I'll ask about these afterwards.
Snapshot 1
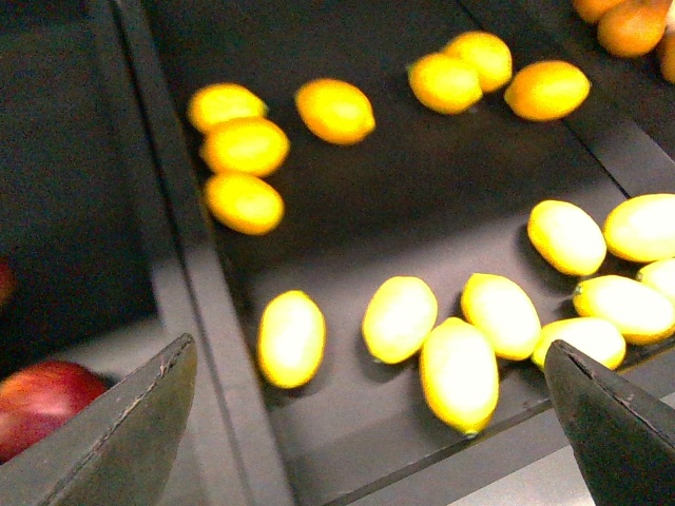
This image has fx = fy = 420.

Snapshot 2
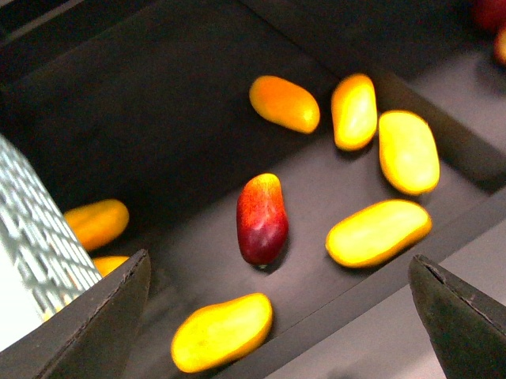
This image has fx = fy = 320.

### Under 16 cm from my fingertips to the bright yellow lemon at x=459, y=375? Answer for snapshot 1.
no

